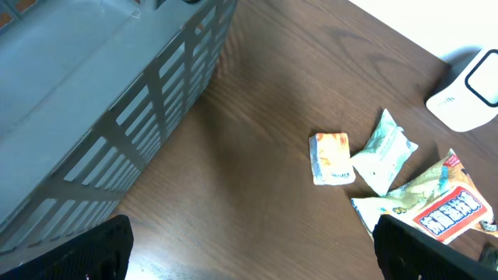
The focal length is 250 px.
the grey slatted plastic basket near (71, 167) offset left or right of the jaws (metres): 0.08 left
forward reach from fingertips to the grey slatted plastic basket (metres): 0.02
